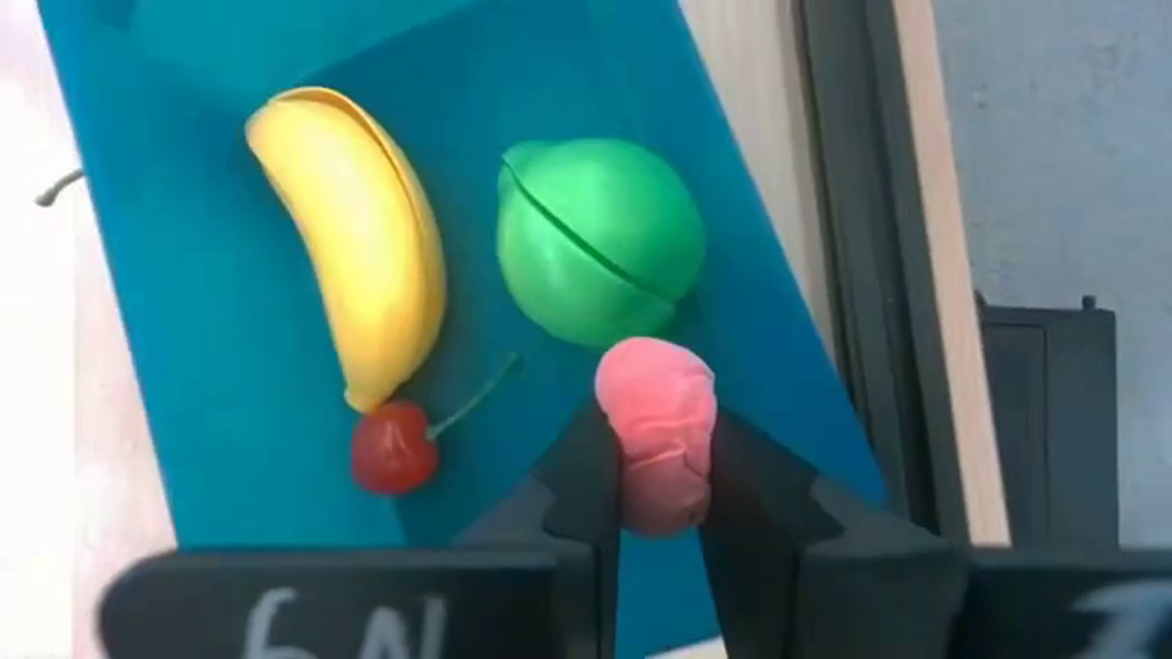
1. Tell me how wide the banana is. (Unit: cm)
The real-world width of the banana is close to 3.2 cm.
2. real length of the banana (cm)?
At full length, the banana measures close to 8.2 cm.
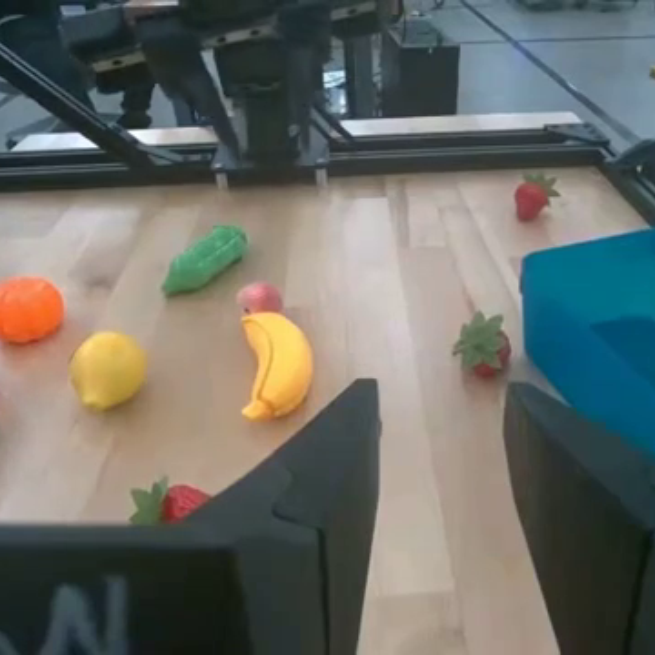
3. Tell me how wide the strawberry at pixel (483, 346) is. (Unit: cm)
The real-world width of the strawberry at pixel (483, 346) is close to 3.4 cm.
